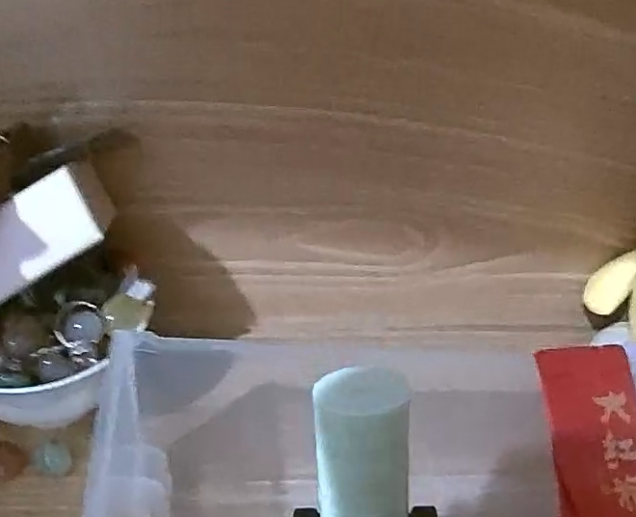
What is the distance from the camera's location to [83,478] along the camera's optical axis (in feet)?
0.771

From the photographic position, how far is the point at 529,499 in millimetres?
255

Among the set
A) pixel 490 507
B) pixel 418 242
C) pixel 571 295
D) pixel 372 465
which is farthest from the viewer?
pixel 571 295

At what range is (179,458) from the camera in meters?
0.238

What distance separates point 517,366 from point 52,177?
20.1cm

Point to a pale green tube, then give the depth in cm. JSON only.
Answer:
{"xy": [361, 469], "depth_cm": 9.2}

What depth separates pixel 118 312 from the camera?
244mm

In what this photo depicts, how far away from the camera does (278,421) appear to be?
0.232m

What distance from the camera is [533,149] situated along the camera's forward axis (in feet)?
1.055

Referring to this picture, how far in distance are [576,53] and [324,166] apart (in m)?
0.154

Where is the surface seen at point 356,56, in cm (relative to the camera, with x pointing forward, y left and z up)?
(28.0, -1.7, 10.0)

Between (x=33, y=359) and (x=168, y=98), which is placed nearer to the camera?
(x=33, y=359)

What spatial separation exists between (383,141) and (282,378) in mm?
144

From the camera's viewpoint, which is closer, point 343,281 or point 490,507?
point 490,507

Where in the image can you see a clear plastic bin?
[123, 488]

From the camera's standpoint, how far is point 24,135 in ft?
0.741

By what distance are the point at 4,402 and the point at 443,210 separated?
24.7 cm

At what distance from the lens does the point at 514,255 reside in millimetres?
357

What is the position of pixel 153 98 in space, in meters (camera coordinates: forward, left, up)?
(0.271, 0.079, 0.079)
